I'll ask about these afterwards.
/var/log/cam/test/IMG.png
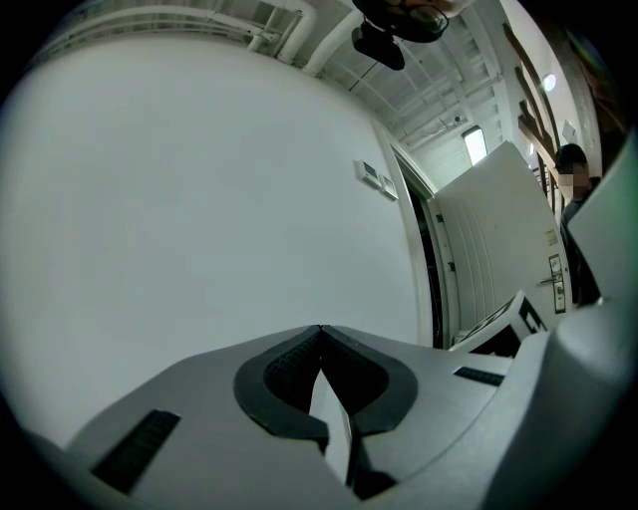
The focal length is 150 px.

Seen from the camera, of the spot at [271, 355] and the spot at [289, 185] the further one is the spot at [289, 185].
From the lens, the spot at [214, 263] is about 17cm away.
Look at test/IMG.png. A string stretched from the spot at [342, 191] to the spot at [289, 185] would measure 15cm.
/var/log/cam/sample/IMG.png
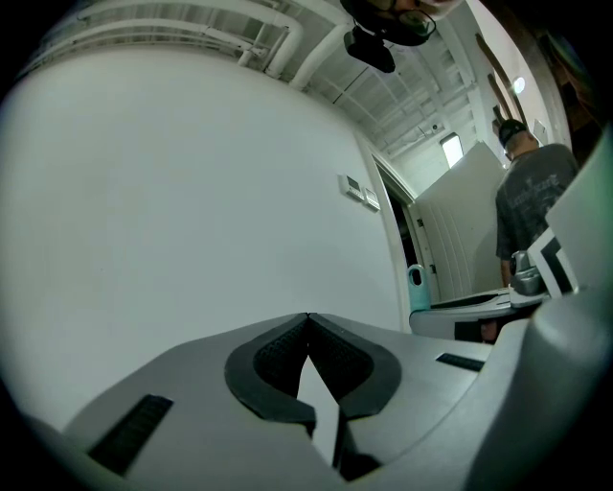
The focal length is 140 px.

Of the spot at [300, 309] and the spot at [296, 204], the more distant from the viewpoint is the spot at [296, 204].
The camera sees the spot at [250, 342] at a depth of 6cm.
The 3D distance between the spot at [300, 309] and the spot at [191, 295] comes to 17cm.
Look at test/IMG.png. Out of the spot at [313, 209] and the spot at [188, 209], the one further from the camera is the spot at [313, 209].
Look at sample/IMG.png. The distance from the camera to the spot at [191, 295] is 15cm.
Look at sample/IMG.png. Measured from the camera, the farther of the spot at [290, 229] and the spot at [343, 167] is the spot at [343, 167].
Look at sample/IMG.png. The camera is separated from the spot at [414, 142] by 113cm.
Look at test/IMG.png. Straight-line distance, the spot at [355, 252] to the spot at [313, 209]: 13cm.
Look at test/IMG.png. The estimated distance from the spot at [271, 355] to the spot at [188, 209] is 22cm.
